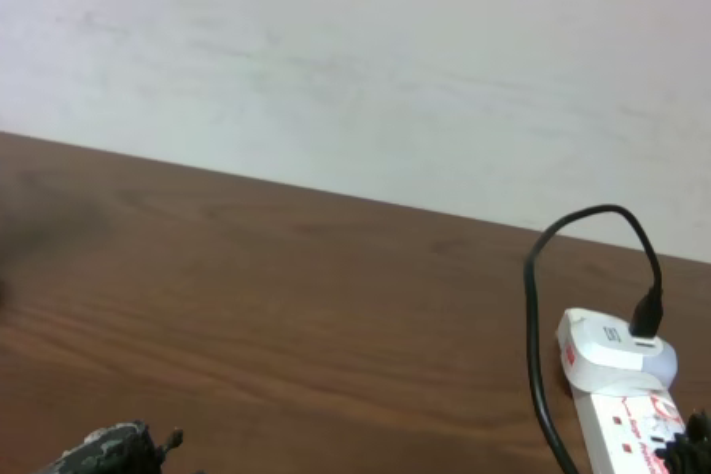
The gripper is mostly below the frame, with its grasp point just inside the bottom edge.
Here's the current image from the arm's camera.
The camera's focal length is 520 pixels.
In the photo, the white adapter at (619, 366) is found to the right of the gripper.
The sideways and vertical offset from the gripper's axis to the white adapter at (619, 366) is 14.1 cm to the right and 12.3 cm down.
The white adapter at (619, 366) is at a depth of 34.4 cm.
